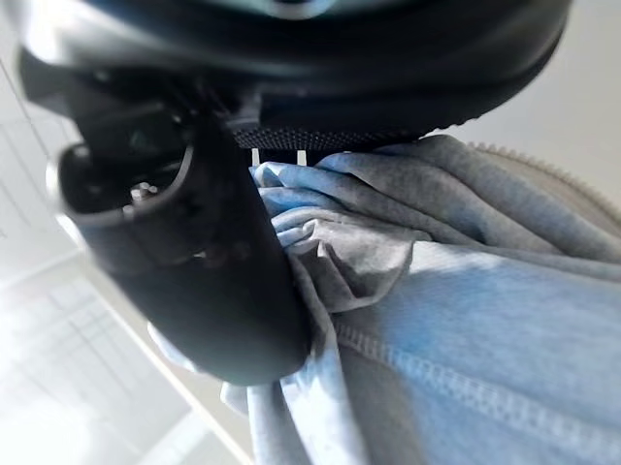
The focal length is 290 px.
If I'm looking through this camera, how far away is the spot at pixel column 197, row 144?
5.0cm
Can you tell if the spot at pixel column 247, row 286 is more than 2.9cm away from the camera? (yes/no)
yes
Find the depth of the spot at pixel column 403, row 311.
8.0cm
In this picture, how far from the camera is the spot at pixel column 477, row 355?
6.9cm
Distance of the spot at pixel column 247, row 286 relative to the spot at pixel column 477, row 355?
5.6cm
